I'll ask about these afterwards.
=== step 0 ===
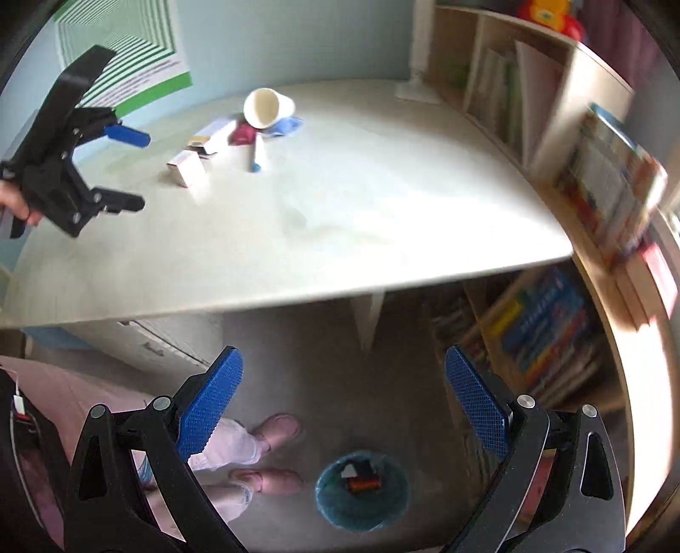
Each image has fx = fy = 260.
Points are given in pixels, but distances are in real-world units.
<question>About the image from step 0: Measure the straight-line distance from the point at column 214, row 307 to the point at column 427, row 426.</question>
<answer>85.5cm</answer>
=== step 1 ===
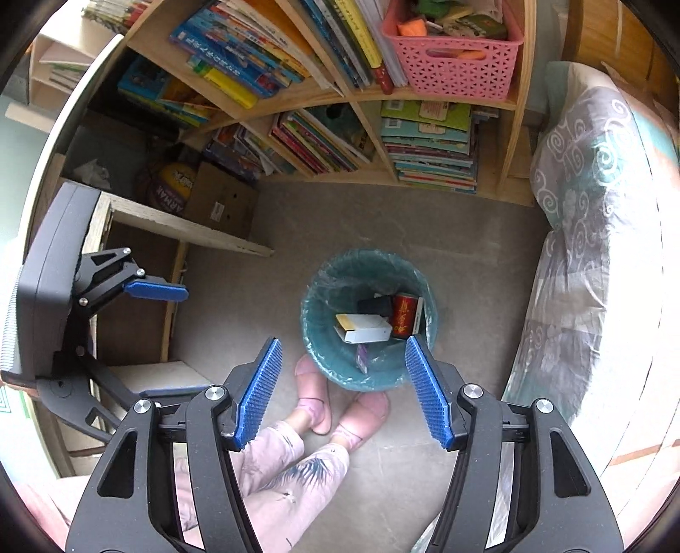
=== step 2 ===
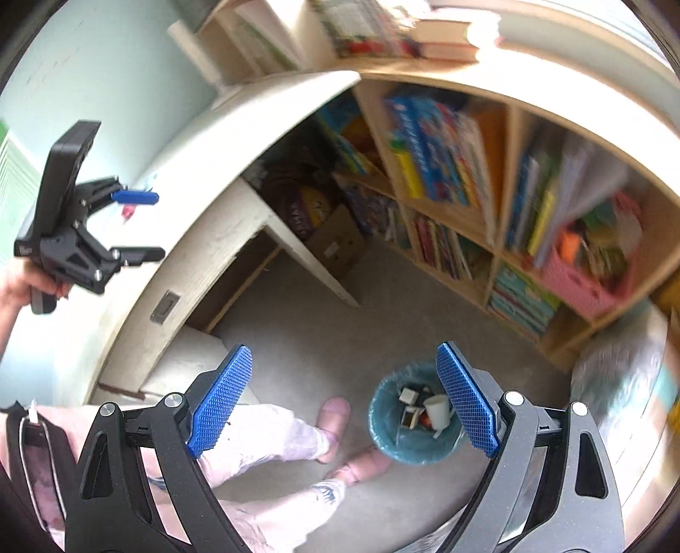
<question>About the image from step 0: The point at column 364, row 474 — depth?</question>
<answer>64.9cm</answer>
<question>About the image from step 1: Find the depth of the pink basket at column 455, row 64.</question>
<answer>23.2cm</answer>
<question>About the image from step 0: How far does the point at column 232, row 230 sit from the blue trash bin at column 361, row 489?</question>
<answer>82.2cm</answer>
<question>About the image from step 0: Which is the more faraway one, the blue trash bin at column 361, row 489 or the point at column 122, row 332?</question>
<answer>The blue trash bin at column 361, row 489</answer>
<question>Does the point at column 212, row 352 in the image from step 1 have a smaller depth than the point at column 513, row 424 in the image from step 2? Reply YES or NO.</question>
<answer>NO</answer>
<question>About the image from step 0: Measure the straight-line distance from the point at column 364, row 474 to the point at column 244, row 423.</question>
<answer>45.6cm</answer>
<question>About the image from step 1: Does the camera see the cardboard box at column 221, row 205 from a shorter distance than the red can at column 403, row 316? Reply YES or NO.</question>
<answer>NO</answer>
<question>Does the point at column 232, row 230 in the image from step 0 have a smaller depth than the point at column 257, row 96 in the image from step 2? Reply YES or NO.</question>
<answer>YES</answer>
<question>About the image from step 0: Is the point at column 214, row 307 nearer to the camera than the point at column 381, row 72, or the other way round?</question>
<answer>The point at column 214, row 307</answer>
